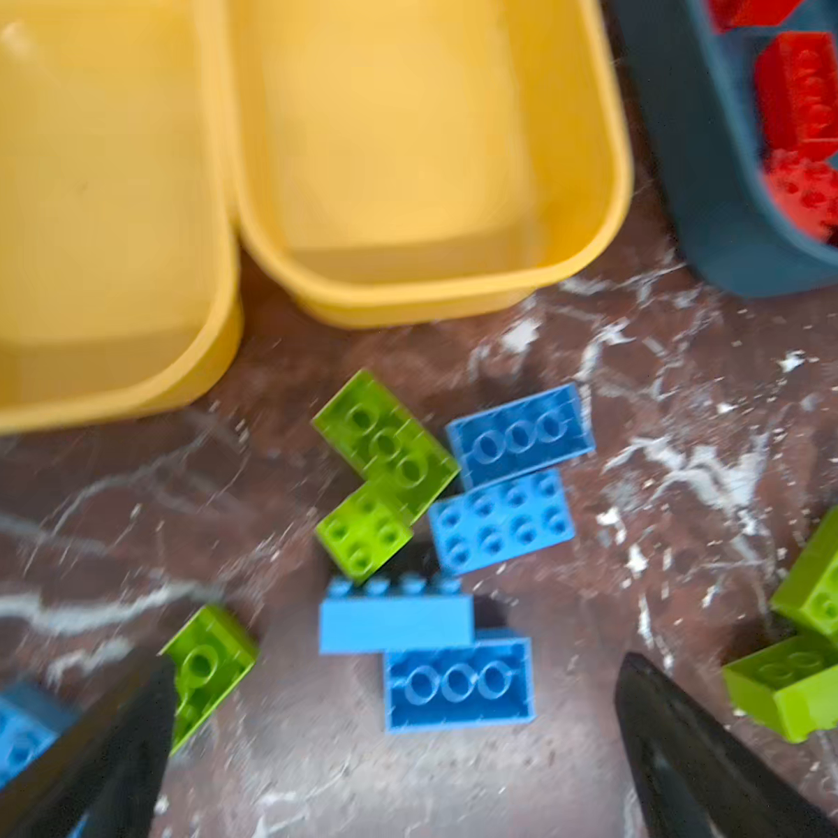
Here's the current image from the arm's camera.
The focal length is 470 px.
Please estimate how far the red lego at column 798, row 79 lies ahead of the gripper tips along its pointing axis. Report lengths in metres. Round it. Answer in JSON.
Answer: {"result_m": 0.26}
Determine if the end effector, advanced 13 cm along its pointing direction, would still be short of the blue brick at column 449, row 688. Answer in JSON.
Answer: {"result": false}
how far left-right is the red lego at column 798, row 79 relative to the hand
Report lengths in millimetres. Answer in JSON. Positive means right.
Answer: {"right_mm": 236}
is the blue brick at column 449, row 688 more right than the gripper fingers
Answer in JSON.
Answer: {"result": true}
